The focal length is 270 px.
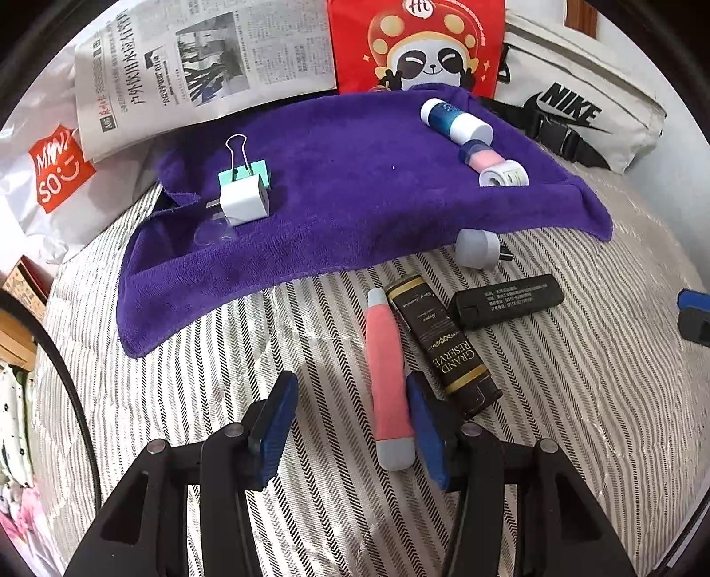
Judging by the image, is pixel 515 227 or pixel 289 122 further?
pixel 289 122

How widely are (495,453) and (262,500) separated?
0.103 m

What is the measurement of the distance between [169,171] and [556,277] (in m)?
0.324

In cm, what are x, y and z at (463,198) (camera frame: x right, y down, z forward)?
(6.4, -6.2, 13.4)

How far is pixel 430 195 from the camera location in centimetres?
13.3

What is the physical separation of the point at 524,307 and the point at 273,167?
0.224m

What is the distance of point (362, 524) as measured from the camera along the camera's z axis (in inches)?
3.63

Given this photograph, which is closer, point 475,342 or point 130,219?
point 475,342

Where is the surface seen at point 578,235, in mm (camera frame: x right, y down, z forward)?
(193, -61, 163)

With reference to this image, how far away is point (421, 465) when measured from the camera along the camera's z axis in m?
0.104

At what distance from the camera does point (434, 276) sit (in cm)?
15.2

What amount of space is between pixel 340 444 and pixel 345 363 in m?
0.040

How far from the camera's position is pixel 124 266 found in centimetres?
13.5

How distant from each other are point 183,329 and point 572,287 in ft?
0.859

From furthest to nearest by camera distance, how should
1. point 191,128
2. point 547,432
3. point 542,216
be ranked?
point 191,128, point 542,216, point 547,432

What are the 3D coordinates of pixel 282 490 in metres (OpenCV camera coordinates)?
(-0.031, 0.084, 0.102)

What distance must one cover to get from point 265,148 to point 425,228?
7.73 inches

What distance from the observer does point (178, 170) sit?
0.613ft

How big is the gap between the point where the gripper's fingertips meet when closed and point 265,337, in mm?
50

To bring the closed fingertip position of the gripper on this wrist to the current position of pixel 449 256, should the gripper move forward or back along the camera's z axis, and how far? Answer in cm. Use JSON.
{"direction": "forward", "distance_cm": 2.7}

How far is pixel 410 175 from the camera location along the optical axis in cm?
19.5

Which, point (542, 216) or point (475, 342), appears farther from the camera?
point (542, 216)

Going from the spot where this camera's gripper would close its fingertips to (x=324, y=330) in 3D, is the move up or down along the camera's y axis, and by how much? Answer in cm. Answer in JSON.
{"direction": "up", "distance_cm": 2.3}

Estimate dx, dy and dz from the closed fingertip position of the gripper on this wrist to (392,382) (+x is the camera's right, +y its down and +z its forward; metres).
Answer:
(0.019, -0.002, -0.014)

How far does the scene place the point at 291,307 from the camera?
0.487 feet

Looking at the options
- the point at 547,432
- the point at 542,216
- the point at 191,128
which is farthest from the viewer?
the point at 191,128

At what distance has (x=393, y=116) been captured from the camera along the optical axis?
0.246 metres
